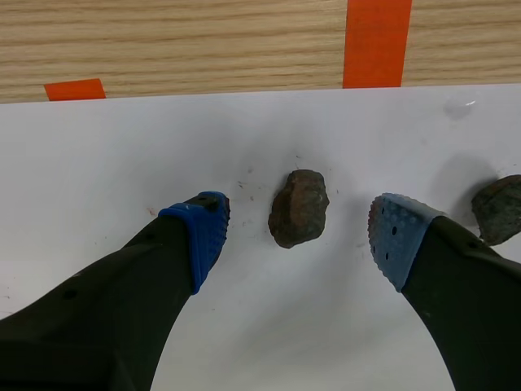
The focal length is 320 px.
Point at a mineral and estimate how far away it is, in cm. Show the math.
Position in the image: (299, 208)
Endpoints: (291, 246), (306, 170)
Apparent span = √((306 - 291)² + (246 - 170)²) = 77 px
Physical span ≈ 2.9 cm
Distance = focal length × physical span / apparent span = 320 × 2.9 / 77 = 12.1 cm
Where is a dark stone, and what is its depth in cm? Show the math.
Position in the image: (498, 208)
Endpoints: (496, 181), (496, 244)
Apparent span = 244 - 181 = 63 px
Physical span ≈ 2.4 cm
Distance = focal length × physical span / apparent span = 320 × 2.4 / 63 = 12.2 cm
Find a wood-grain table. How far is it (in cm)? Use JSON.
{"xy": [203, 41], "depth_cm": 10.6}
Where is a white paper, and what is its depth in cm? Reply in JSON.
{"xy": [244, 138], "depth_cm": 12.0}
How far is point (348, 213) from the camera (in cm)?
13.3
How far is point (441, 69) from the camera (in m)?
0.111
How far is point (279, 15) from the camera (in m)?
0.103
